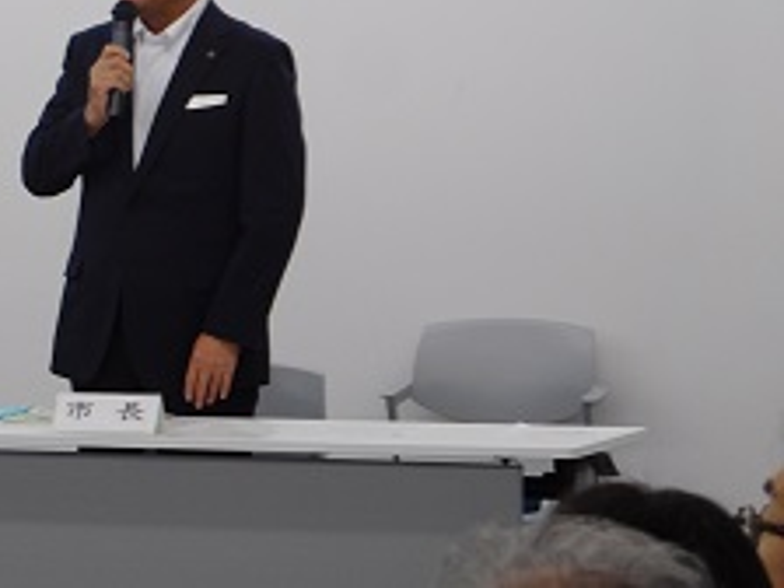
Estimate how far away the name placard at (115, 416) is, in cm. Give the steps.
Edge pixels: (53, 411), (163, 414)
Real size ≈ 20.7 cm
Size in pixels = √((163 - 53)² + (414 - 411)²) = 110 px
Focal length ≈ 8150 px
Distance = focal length × real size / size in pixels = 8150 × 20.7 / 110 = 1533.7 cm
